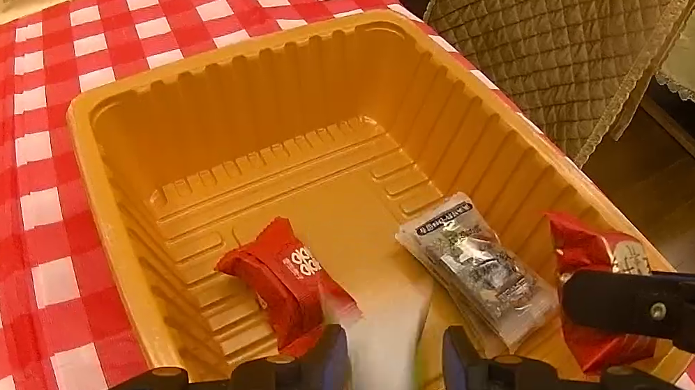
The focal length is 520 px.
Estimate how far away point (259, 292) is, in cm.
23.9
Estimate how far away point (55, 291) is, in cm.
22.9
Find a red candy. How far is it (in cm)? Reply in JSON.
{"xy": [289, 280], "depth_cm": 23.6}
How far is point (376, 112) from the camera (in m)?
0.35
